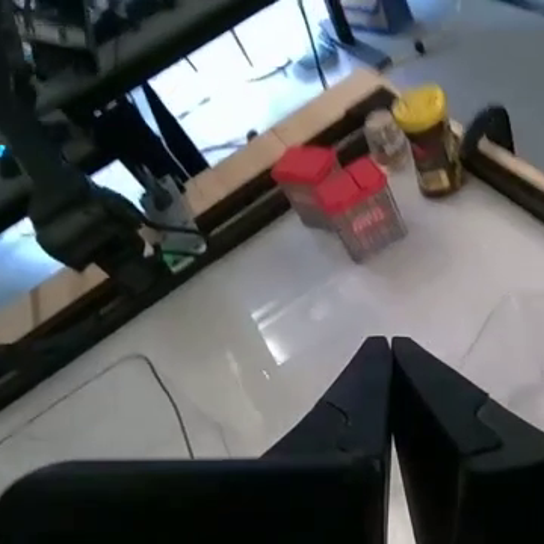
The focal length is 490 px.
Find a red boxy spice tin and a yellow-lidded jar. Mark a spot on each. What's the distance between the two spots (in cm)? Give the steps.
Red boxy spice tin: at (357, 201), depth ≈ 45.5 cm
Yellow-lidded jar: at (420, 112), depth ≈ 45.0 cm
Offset across the image ≈ 10.0 cm
Depth offset = 45.5 - 45.0 = 0.5 cm
Distance = √(offset across the image² + depth offset²) = √(10.0² + 0.5²) = 10.0 cm
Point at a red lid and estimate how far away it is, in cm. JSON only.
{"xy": [306, 163], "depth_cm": 50.3}
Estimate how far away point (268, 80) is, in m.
2.635
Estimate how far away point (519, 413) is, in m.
0.365
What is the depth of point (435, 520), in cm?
7.0
